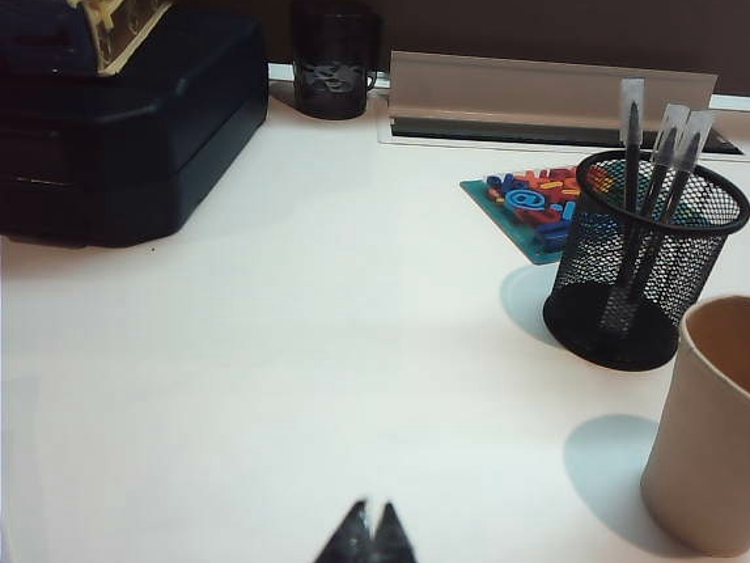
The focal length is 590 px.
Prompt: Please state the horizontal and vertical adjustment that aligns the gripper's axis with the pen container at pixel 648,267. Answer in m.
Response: It's 0.119 metres right and 0.059 metres down in the gripper's frame.

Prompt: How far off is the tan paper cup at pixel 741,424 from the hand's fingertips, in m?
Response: About 0.163 metres straight-line.

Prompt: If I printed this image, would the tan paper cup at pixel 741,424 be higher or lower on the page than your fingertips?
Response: In the image, the tan paper cup at pixel 741,424 appears higher than the fingertips.

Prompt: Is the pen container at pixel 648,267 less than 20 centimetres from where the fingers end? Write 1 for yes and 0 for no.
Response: 0

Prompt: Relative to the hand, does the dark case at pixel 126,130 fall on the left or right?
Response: Should be left.

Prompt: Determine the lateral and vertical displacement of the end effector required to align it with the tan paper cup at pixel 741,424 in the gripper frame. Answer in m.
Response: Move 0.116 metres right and 0.063 metres down.

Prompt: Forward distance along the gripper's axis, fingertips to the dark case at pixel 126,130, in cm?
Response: Close to 28.8 centimetres.

